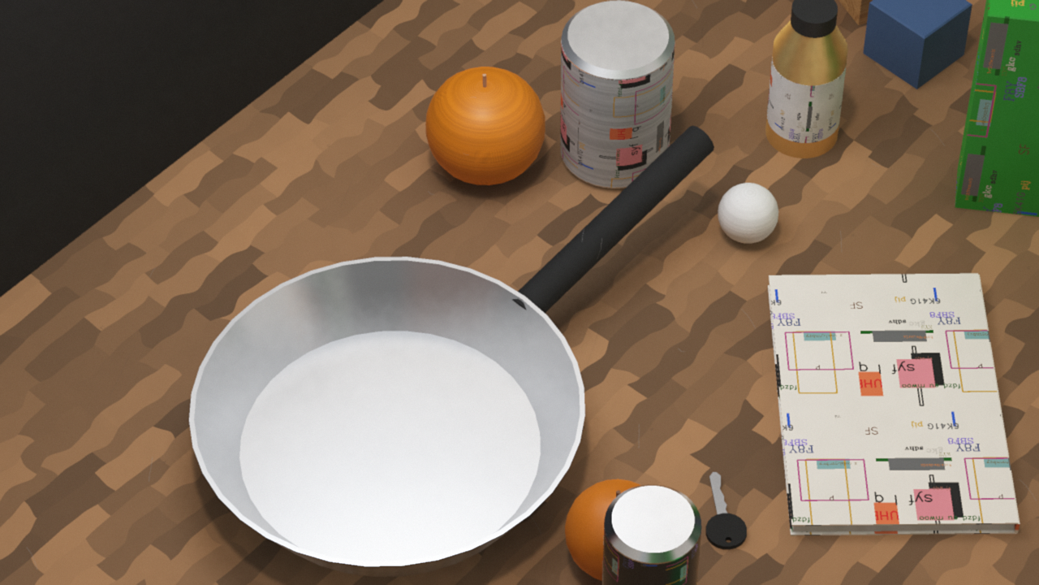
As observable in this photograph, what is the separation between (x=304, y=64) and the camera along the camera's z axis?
1877 millimetres

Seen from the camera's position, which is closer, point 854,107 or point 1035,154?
point 1035,154

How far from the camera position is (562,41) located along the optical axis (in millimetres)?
1737

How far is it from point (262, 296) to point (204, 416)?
95 mm

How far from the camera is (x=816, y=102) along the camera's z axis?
5.823 ft

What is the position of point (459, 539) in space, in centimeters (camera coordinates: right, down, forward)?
(-3.6, 14.8, 160.1)

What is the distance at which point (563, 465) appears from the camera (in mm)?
1587

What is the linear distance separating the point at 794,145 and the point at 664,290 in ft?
0.497

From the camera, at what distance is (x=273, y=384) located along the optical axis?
1681 mm

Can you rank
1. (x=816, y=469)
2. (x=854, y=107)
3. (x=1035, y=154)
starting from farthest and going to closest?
(x=854, y=107) → (x=1035, y=154) → (x=816, y=469)

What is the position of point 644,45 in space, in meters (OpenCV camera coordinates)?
(0.081, -0.160, 1.729)

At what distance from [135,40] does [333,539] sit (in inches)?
16.82

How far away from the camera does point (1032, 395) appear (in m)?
1.677

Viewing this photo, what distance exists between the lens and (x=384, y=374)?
1.686 m

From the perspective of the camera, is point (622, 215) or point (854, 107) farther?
point (854, 107)

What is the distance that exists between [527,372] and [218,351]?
19.3 cm

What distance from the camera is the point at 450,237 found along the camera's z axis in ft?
5.800
